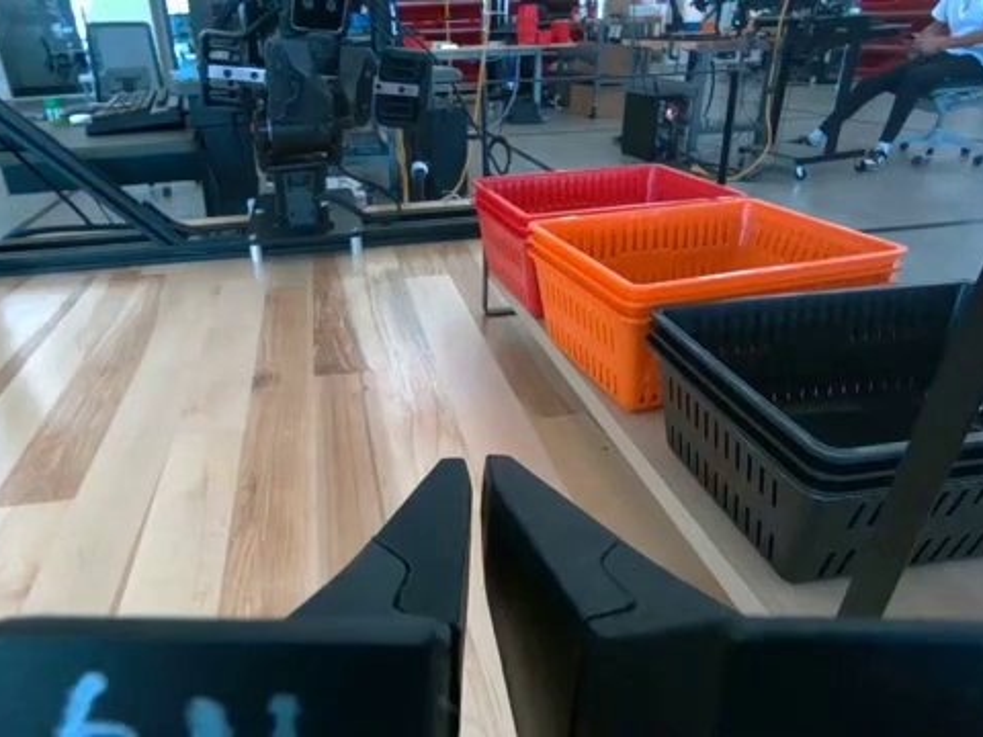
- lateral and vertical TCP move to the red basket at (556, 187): 0.099 m to the right / 0.011 m up.
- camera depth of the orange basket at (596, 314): 0.344 m.
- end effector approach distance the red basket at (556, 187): 0.424 m.
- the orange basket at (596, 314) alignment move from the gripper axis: 0.086 m to the right / 0.037 m down.
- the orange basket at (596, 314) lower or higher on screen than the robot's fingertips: Higher.
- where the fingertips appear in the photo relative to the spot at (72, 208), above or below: Below.
